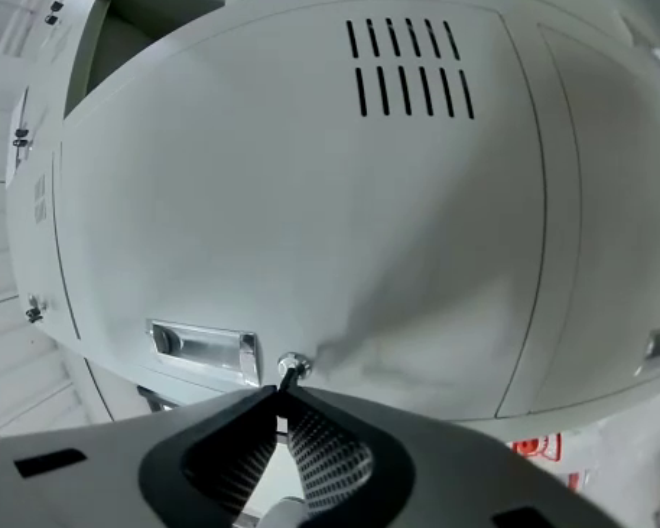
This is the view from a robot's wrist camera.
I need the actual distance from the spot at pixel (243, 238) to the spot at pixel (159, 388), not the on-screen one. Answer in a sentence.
The segment joining the spot at pixel (243, 238) and the spot at pixel (159, 388) has a length of 18.2 cm.
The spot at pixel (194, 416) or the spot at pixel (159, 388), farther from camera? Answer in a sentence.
In terms of distance to the camera, between the spot at pixel (194, 416) and the spot at pixel (159, 388) the larger belongs to the spot at pixel (159, 388).
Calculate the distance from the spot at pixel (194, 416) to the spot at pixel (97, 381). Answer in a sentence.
Going straight from the spot at pixel (194, 416) to the spot at pixel (97, 381) covers 188.6 cm.
